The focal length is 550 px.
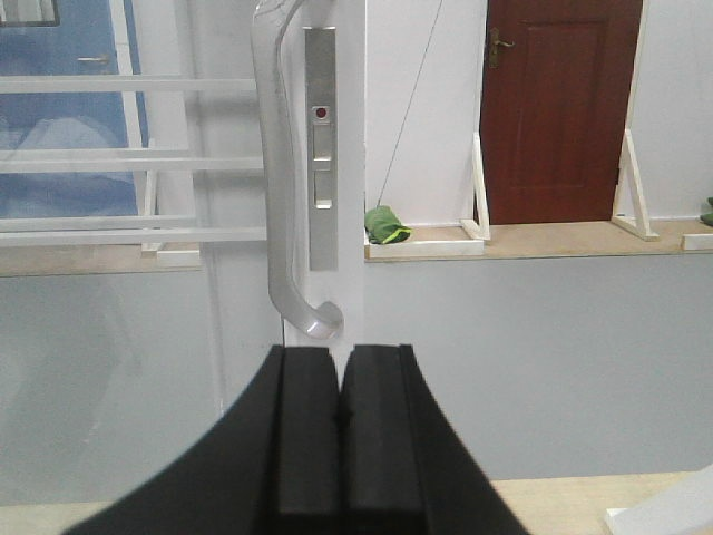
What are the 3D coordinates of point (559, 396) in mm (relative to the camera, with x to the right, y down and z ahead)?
(669, 477, 1731)

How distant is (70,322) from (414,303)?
6.346 ft

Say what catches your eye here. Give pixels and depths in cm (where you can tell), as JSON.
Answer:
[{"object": "brown door", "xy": [557, 106]}, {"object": "handle", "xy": [284, 213], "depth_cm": 43.7}]

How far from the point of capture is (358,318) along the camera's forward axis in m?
0.530

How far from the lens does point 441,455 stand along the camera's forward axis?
0.082m

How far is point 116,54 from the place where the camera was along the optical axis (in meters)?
0.469

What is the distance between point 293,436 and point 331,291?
0.434 meters

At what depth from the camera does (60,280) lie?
0.524m

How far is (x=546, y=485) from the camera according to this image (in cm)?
133.9

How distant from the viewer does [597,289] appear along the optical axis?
251.6 cm

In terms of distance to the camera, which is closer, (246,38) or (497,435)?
(246,38)

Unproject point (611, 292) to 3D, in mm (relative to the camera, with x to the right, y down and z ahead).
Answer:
(1182, 218, 2470)

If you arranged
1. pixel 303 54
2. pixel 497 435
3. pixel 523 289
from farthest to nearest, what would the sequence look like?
pixel 523 289 → pixel 497 435 → pixel 303 54

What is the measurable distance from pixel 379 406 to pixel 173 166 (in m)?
0.433

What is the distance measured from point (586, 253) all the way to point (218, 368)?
277.8 centimetres

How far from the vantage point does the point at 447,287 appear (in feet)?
8.397

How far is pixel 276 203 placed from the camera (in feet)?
1.432
